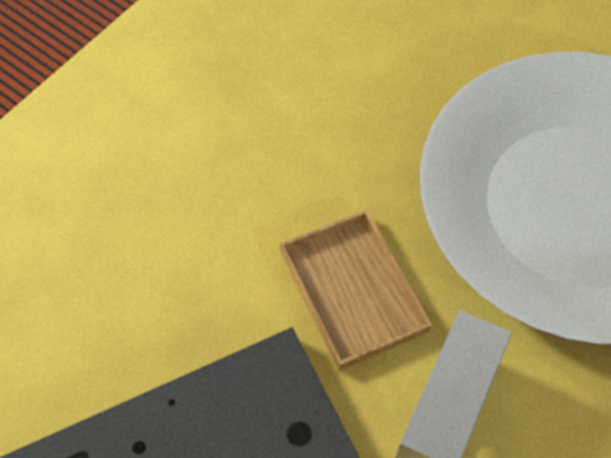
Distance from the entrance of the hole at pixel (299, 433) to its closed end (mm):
10 millimeters
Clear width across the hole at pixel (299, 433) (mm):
13 millimeters
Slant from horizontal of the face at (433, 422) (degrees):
0°
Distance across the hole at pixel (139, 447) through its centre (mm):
7 millimeters
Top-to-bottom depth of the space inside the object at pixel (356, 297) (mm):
8 millimeters
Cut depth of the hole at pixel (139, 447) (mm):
11 millimeters
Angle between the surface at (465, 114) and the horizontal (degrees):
30°
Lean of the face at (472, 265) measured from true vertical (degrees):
61°
